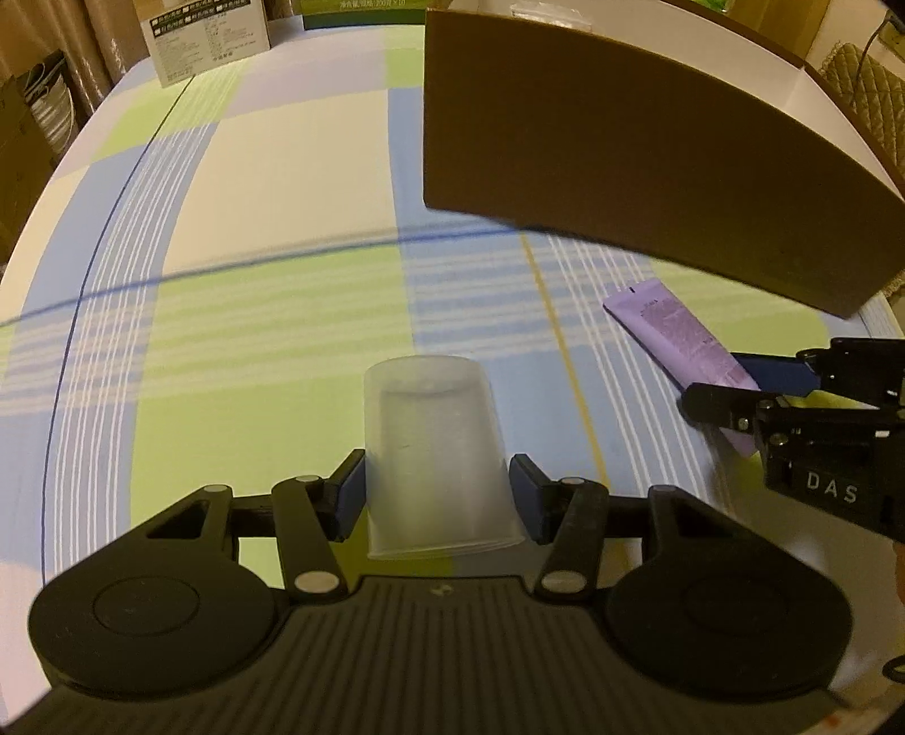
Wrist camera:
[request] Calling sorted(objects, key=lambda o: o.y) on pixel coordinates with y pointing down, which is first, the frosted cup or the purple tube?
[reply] The purple tube
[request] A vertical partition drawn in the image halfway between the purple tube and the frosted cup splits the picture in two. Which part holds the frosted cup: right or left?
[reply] Left
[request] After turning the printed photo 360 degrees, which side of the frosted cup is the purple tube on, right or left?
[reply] Right
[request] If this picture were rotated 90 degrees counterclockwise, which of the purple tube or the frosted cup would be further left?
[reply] The purple tube
